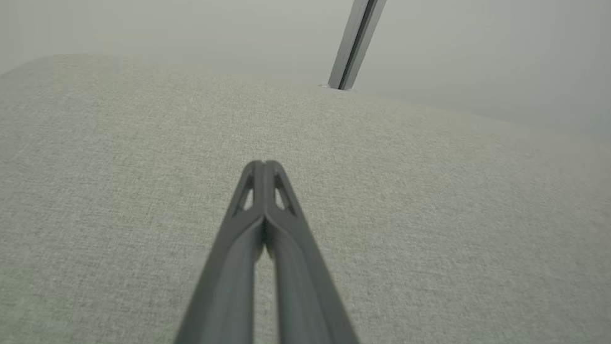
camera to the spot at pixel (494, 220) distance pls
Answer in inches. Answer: 11.3 in
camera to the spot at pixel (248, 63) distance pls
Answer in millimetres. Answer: 739 mm
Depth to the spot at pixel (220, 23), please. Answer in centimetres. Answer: 67.3 cm
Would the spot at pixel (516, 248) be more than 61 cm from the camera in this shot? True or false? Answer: false
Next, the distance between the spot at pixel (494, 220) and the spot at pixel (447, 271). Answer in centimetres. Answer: 8.6 cm
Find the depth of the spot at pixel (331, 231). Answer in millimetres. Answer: 234 mm
